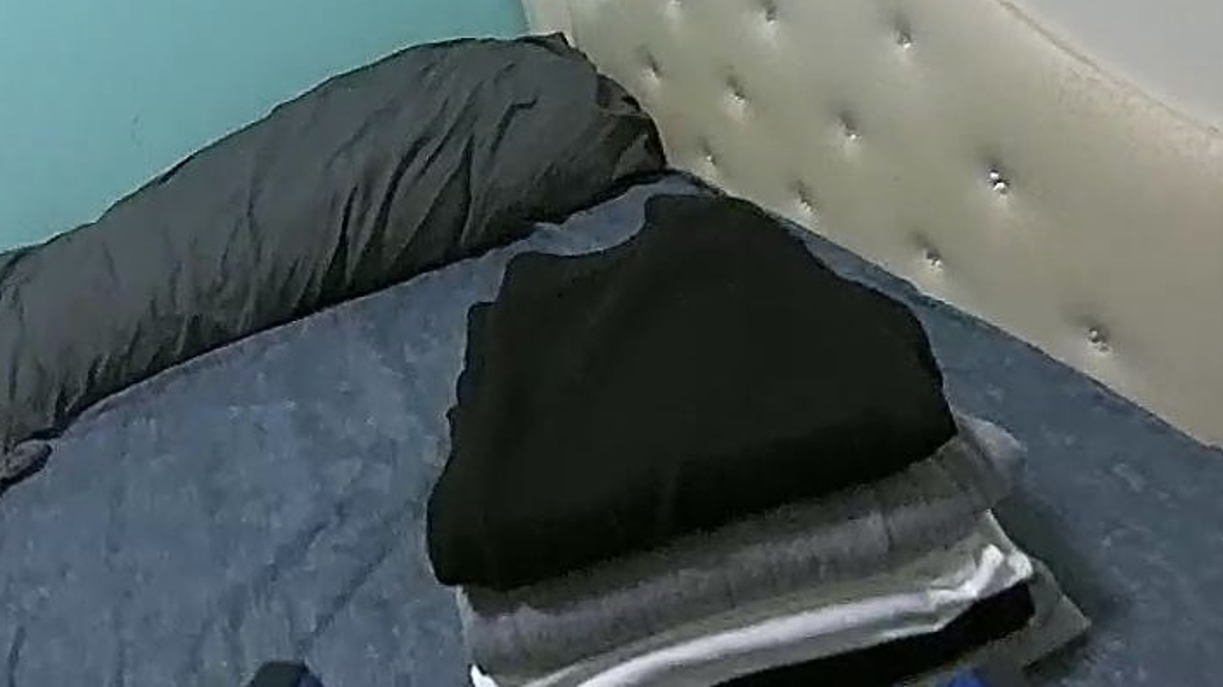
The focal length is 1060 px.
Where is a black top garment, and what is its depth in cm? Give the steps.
Pixel: (655, 387)
Edges: (451, 435), (891, 300)
Apparent span = sqrt((891 - 451)^2 + (435 - 300)^2) = 460 px
True span: about 21.5 cm
Depth = focal length * true span / apparent span = 1060 * 21.5 / 460 = 49.5 cm
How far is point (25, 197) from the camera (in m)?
1.338
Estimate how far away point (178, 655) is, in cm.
75.7
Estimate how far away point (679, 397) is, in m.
0.462
